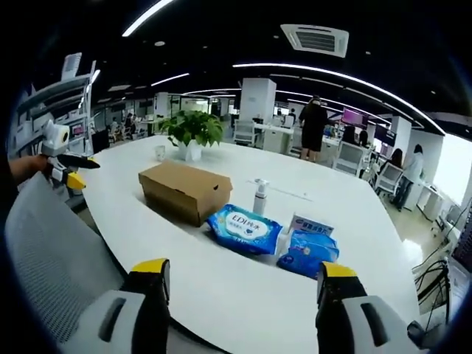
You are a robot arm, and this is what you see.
[request] What's the biggest dimension of the blue wipes pack located at column 241, row 230?
[reply] 17.1 cm
[request] Camera-to-potted plant range?
[reply] 76.6 cm
[request] distance from camera to the brown cardboard shoe box?
[reply] 37.6 cm
